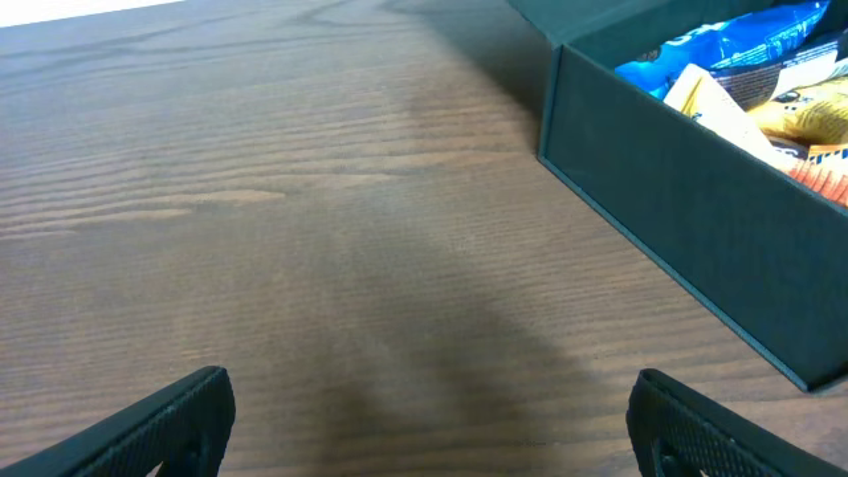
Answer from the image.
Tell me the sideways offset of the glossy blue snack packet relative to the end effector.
Around 19.9 centimetres right.

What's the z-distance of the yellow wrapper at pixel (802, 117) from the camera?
It's 24.4 centimetres away.

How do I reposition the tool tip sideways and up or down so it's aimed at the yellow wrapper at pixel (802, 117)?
Adjust 21.6 centimetres right and 2.8 centimetres up.

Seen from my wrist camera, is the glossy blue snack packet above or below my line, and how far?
6.7 centimetres up.

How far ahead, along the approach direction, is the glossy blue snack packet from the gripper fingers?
Estimated 22.3 centimetres.

